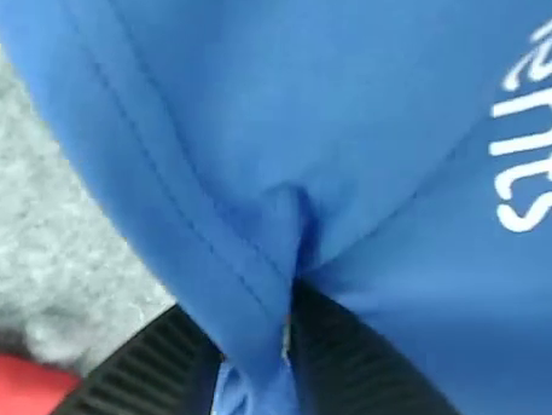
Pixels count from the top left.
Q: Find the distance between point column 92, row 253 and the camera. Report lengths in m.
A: 0.113 m
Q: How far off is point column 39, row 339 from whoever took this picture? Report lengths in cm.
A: 12.3 cm
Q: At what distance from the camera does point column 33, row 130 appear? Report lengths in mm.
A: 99 mm
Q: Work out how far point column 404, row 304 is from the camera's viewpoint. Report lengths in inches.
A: 4.8 in
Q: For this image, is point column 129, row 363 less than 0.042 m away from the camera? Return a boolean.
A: false
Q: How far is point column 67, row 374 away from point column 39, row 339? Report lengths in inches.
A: 0.4 in
